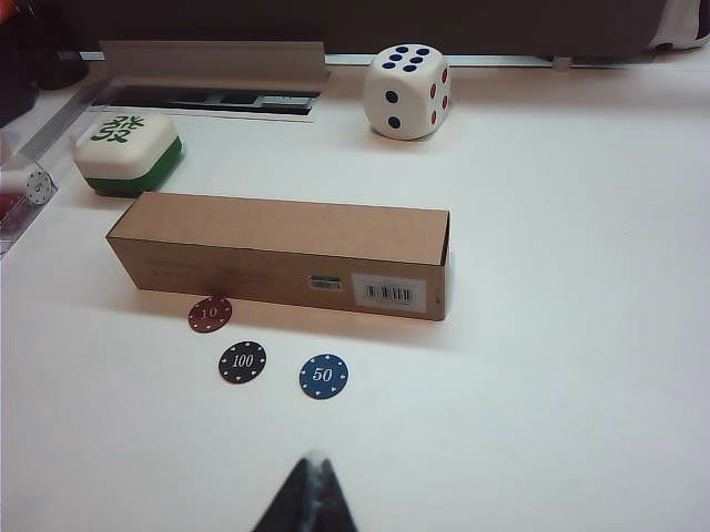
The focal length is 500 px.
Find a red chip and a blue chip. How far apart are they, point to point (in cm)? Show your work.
Red chip: pixel (211, 315), depth ≈ 45.0 cm
Blue chip: pixel (322, 377), depth ≈ 39.4 cm
Difference in the image plane ≈ 11.2 cm
Depth difference = 45.0 - 39.4 = 5.6 cm
Straight-line distance = sqrt(difference in the image plane^2 + depth difference^2) = sqrt(11.2^2 + 5.6^2) = 12.5 cm
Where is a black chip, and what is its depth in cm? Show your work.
Location: (242, 362)
Edge pixels: (219, 362), (265, 362)
Apparent span = 265 - 219 = 46 px
Actual span ≈ 3.9 cm
Distance from the camera = focal length * actual span / apparent span = 500 * 3.9 / 46 = 42.4 cm
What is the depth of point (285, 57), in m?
0.715
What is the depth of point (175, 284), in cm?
46.5
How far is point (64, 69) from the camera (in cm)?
80.6
